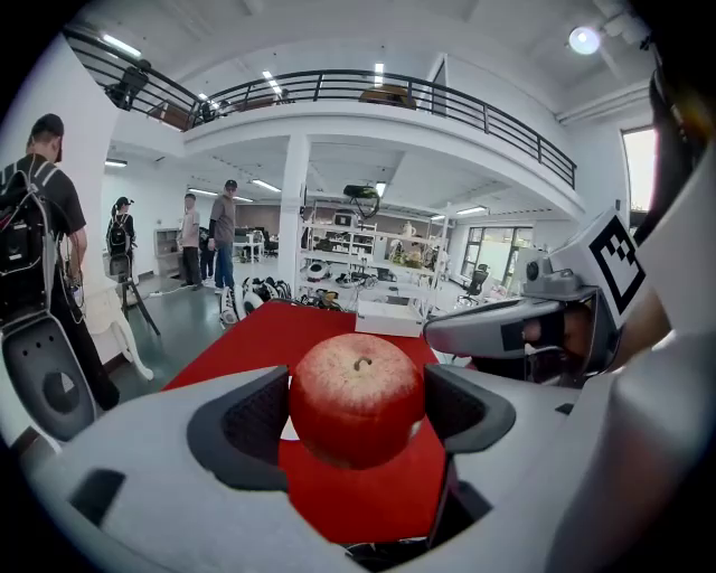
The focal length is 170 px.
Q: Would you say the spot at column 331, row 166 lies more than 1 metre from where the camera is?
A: Yes
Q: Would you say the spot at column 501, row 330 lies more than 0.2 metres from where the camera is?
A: No
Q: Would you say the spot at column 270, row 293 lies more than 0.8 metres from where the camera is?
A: Yes
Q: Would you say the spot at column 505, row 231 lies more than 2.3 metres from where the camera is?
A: Yes
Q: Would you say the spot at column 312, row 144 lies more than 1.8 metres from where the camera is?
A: Yes
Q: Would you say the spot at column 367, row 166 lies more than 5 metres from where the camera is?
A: No
